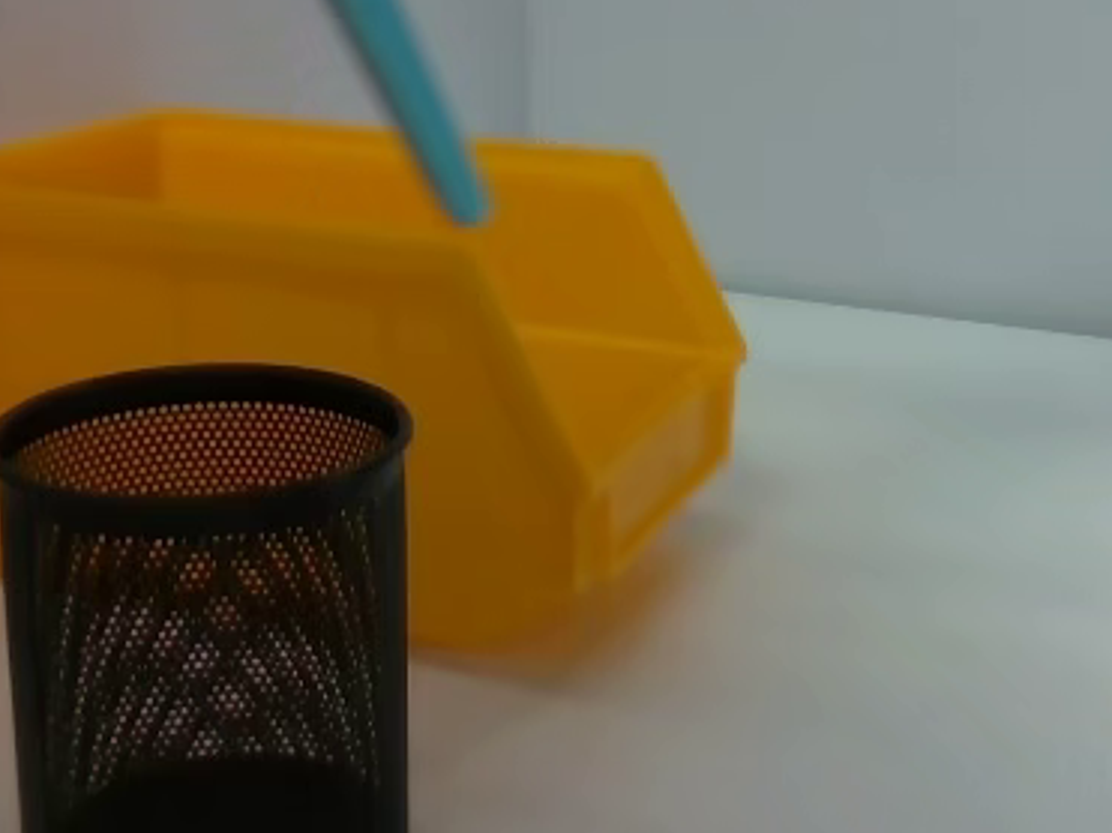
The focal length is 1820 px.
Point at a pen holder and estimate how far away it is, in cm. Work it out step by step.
Position in the image: (205, 579)
Edge pixels: (13, 692), (404, 662)
Size in pixels = sqrt((404 - 13)**2 + (692 - 662)**2) = 392 px
Real size ~ 7.5 cm
Distance from the camera = focal length * real size / size in pixels = 1820 * 7.5 / 392 = 34.8 cm
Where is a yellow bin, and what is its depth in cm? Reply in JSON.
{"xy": [558, 346], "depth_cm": 58.9}
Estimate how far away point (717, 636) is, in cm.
51.9
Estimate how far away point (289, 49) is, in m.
0.708
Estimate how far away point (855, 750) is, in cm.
45.9
